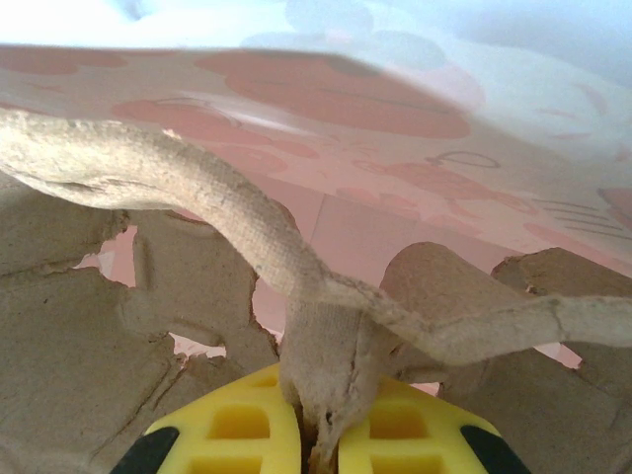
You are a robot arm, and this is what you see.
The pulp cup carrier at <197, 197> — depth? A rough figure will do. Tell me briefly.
Its depth is about 0.06 m.
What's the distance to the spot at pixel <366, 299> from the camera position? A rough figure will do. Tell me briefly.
Depth: 0.06 m.
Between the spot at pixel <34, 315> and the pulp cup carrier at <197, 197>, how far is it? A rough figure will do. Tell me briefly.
Somewhere around 0.09 m.
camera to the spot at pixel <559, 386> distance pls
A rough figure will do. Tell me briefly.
Roughly 0.10 m.
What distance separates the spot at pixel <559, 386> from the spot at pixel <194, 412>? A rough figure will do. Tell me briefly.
That's roughly 0.10 m.
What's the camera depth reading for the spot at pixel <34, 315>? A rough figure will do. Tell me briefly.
0.11 m.
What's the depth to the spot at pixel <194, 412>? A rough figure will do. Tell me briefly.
Somewhere near 0.07 m.
